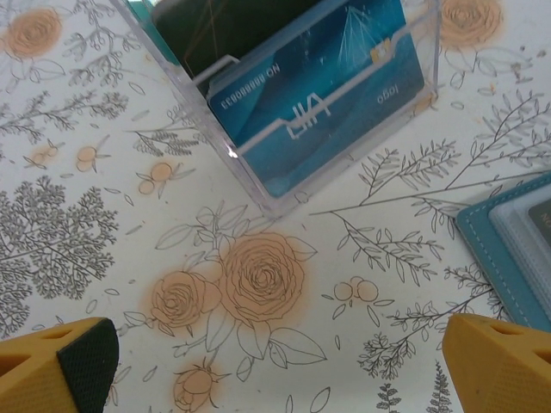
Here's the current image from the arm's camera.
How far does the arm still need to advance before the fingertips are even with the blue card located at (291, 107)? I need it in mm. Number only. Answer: 75
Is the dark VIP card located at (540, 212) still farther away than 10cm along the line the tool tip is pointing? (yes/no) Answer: No
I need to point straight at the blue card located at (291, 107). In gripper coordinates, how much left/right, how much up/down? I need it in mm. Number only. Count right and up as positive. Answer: [+5, +49]
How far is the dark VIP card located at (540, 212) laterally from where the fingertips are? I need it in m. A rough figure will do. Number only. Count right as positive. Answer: +0.12
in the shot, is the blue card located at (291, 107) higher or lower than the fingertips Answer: Higher
